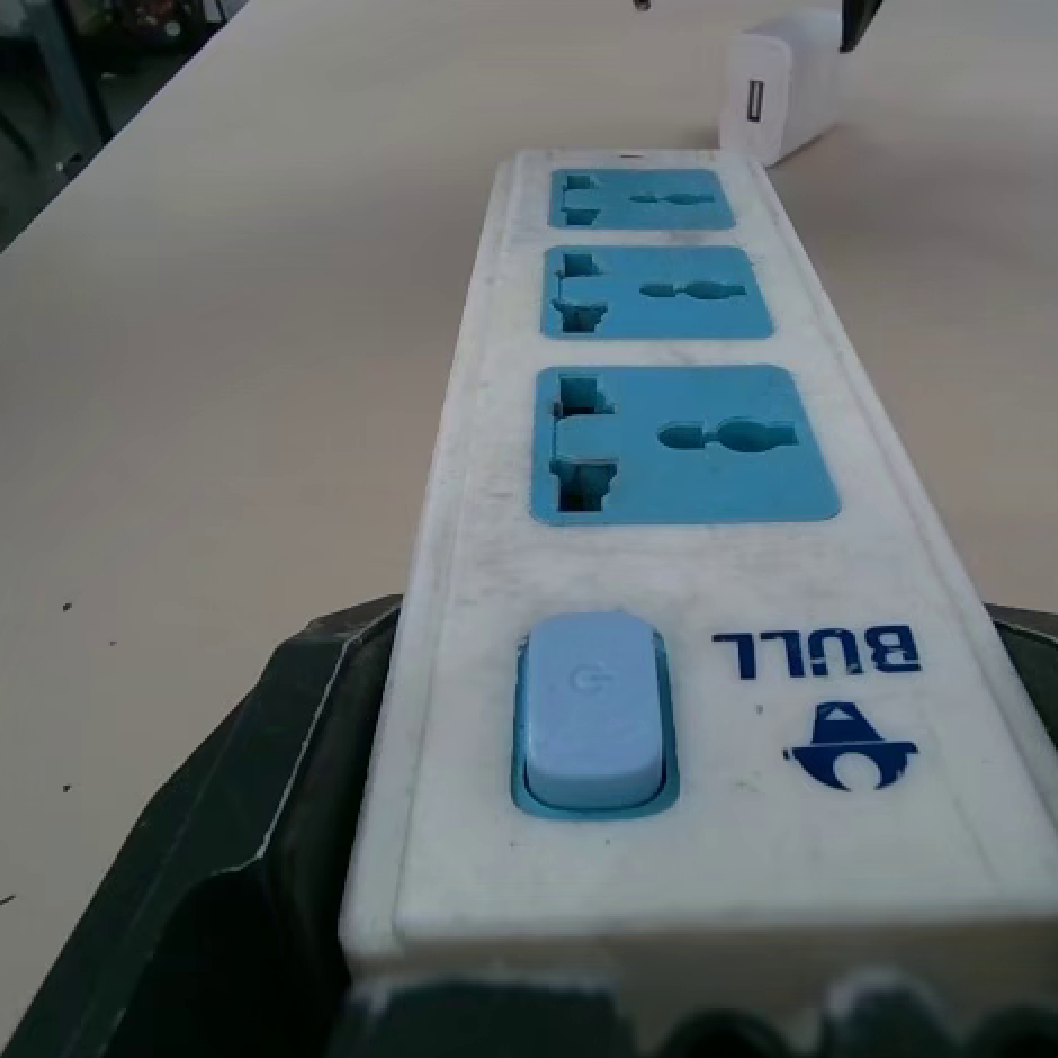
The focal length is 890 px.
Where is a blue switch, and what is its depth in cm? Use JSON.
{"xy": [593, 696], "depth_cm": 6.8}
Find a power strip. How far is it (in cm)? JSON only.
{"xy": [714, 752], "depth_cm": 6.8}
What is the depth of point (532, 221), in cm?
15.1
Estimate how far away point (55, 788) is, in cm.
11.3
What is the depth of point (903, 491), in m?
0.09
